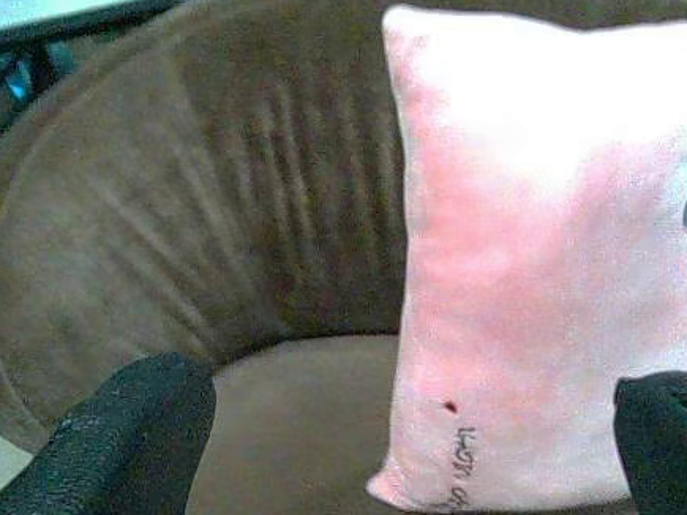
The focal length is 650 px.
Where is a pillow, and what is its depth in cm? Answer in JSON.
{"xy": [556, 275], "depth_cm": 39.0}
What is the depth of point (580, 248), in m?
0.38
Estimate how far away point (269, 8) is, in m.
0.63
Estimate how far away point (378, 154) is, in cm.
63.2
